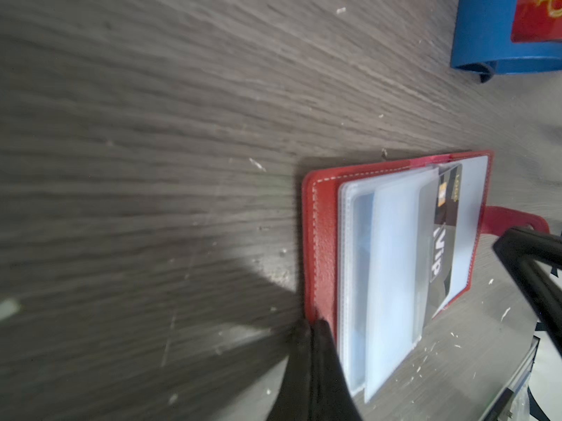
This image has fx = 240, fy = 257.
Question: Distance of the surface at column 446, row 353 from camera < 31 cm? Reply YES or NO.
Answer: YES

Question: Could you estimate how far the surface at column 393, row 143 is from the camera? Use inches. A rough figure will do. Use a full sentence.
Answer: In camera coordinates, the surface at column 393, row 143 has a depth of 4 in.

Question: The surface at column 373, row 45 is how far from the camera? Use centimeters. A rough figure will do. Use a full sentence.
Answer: The surface at column 373, row 45 sits 8 cm from the camera.

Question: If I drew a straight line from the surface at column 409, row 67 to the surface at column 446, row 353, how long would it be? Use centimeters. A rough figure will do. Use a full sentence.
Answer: The surface at column 409, row 67 and the surface at column 446, row 353 sit about 21 cm from each other.

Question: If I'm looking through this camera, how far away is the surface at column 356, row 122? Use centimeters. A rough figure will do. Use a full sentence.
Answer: The range from the camera to the surface at column 356, row 122 is 9 cm.

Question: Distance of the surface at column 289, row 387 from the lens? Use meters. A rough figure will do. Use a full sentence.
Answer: The range from the camera to the surface at column 289, row 387 is 0.06 m.

